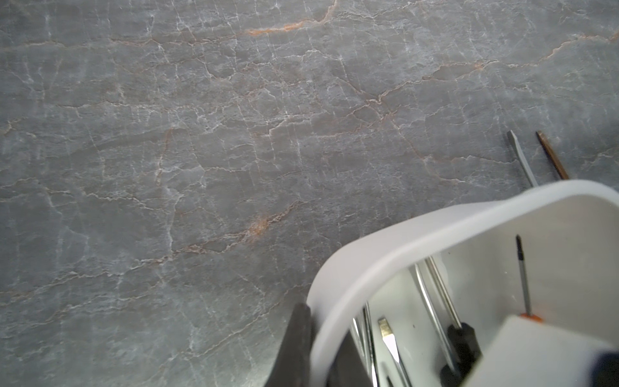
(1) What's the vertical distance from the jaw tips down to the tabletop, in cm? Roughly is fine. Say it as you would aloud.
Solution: seven centimetres
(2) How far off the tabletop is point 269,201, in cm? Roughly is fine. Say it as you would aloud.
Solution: zero centimetres
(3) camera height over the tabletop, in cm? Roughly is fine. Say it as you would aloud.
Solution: seventeen centimetres
